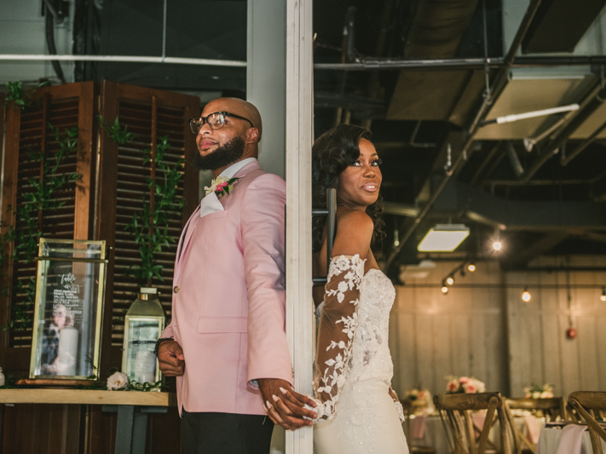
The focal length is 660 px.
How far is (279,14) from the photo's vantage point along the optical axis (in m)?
3.36

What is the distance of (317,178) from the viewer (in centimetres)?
230

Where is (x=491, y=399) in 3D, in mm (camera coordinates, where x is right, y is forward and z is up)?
(1128, 3954, -1032)

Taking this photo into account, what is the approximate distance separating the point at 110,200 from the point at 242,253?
1.91 m

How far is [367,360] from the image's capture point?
2133mm

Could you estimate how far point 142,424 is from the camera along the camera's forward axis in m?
2.89

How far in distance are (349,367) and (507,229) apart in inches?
339

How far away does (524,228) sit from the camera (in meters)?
10.2

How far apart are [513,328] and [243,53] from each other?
33.6 feet

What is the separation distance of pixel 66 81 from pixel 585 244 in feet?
36.7

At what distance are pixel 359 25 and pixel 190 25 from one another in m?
1.43

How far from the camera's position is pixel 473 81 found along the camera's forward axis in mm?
5290

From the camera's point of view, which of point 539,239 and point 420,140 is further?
point 539,239

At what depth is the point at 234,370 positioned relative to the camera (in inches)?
77.0

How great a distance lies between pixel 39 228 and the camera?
12.1 feet

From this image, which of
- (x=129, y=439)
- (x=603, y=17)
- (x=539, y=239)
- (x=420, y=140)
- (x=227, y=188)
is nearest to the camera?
(x=227, y=188)

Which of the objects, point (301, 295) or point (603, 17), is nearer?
point (301, 295)

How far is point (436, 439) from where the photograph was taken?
8.25 m

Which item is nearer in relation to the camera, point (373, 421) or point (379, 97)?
point (373, 421)

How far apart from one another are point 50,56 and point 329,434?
10.8 feet

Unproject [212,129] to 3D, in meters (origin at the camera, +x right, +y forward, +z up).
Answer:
(-0.32, 2.33, 0.35)

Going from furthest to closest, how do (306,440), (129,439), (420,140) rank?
(420,140) > (129,439) > (306,440)

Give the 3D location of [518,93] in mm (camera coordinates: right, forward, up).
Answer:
(1713, 5246, 1063)
